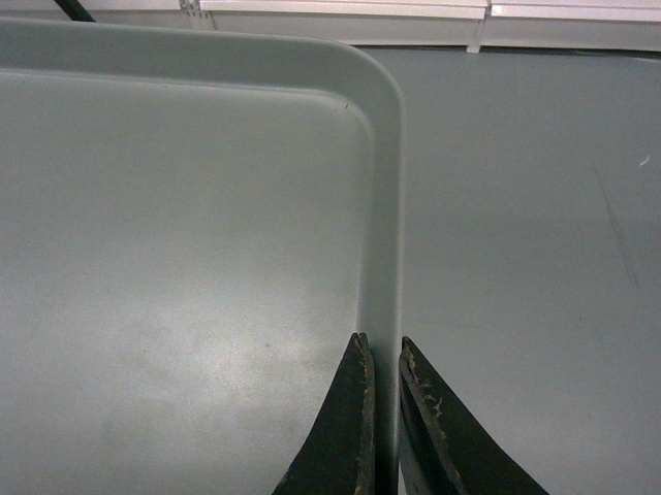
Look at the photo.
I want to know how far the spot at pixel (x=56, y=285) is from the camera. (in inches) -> 4 inches
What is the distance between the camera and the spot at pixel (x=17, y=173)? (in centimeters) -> 13 centimeters
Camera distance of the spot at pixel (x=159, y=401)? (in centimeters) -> 10 centimeters
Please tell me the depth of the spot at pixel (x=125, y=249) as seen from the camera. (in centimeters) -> 12 centimeters
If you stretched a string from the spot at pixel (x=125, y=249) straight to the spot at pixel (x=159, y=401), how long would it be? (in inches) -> 2 inches
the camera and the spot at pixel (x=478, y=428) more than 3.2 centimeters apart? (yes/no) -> Yes
